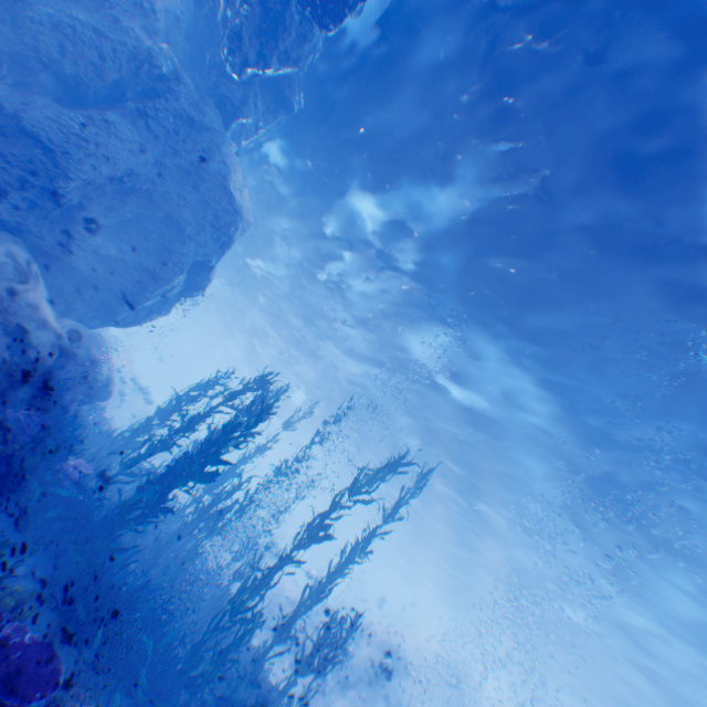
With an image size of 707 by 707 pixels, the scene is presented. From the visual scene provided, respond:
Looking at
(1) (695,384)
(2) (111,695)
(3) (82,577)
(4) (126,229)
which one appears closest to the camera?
(2) (111,695)

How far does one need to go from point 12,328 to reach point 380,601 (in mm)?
92462

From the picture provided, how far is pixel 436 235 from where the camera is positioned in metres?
11.4

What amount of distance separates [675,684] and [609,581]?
637 cm

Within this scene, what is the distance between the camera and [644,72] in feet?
20.4

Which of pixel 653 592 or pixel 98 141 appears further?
pixel 653 592

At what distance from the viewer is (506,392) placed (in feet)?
43.4

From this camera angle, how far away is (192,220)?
458 inches

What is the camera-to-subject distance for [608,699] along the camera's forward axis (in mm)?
22281

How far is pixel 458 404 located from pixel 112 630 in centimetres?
1333

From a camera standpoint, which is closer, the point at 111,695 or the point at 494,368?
the point at 111,695

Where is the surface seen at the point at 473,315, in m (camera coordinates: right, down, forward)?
(4.15, -1.32, 12.23)

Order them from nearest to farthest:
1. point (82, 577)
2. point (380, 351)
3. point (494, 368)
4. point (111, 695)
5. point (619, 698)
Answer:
point (111, 695) < point (82, 577) < point (494, 368) < point (380, 351) < point (619, 698)

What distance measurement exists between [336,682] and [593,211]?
98.8 feet

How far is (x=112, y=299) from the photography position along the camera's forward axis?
11797 millimetres

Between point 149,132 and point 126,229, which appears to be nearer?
point 149,132

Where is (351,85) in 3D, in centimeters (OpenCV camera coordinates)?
(-5, -797, 1052)

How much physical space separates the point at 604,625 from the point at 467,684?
15.9 m

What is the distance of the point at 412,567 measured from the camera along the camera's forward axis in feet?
129

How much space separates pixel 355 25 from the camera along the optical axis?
372 inches

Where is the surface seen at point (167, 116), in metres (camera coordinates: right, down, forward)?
(-5.24, -6.67, 9.95)

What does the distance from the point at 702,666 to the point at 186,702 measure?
1945cm

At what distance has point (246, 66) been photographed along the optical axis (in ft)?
31.3
